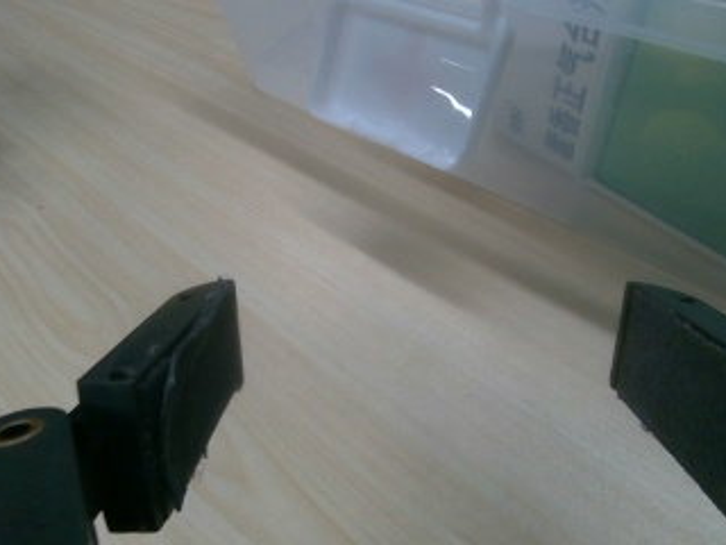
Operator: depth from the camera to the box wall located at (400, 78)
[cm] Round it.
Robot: 16 centimeters
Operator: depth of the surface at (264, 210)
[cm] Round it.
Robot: 24 centimeters
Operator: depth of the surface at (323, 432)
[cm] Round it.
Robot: 17 centimeters
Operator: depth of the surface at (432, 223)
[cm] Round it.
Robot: 21 centimeters
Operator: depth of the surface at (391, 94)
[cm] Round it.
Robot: 17 centimeters
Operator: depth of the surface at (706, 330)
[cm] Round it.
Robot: 7 centimeters
